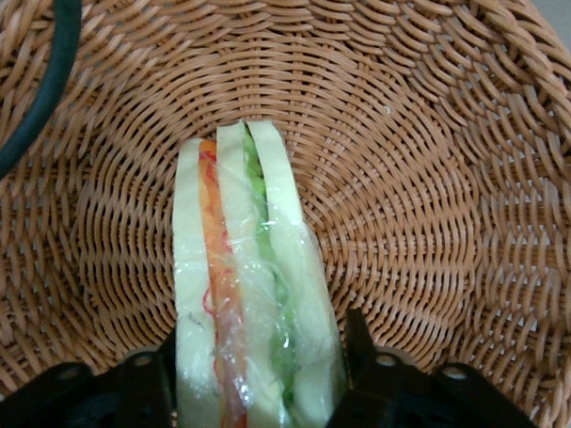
If the camera had to dodge the basket @ (433, 203), which way should it dodge, left or right? left
Splitting the image down the middle and listing items per half, on which half's list, left or right, does the basket @ (433, 203) appear? right
